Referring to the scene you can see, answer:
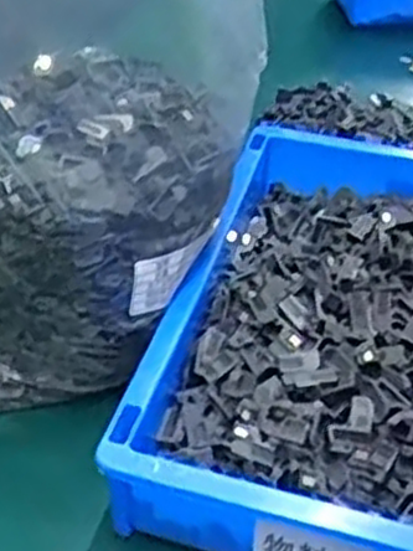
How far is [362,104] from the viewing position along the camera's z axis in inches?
29.54

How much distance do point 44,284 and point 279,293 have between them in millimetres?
145

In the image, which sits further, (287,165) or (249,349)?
(287,165)

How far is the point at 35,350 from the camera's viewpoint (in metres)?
0.45

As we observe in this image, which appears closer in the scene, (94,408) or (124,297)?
(124,297)

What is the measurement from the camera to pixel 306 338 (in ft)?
1.56

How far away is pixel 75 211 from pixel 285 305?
0.15m

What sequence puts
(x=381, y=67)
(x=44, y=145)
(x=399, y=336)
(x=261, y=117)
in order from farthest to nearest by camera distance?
(x=381, y=67) → (x=261, y=117) → (x=399, y=336) → (x=44, y=145)

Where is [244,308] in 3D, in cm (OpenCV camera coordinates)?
(2.1, 1.8, 48.7)

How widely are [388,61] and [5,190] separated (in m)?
0.60

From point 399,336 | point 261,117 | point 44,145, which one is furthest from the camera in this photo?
point 261,117

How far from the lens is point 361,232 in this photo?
54.0cm

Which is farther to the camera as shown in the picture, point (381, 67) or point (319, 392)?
point (381, 67)

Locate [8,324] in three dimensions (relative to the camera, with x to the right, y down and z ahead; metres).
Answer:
(-0.100, 0.025, 0.441)

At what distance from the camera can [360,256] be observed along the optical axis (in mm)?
524

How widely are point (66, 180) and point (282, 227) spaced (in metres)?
0.20

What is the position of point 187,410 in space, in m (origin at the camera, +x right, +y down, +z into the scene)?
(-0.009, 0.066, 0.439)

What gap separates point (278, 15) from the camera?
988mm

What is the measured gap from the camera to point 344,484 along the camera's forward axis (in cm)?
41.1

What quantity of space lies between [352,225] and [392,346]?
0.350ft

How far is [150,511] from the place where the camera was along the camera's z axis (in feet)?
1.32

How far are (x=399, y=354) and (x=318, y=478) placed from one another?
88mm

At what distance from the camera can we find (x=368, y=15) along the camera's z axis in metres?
0.94
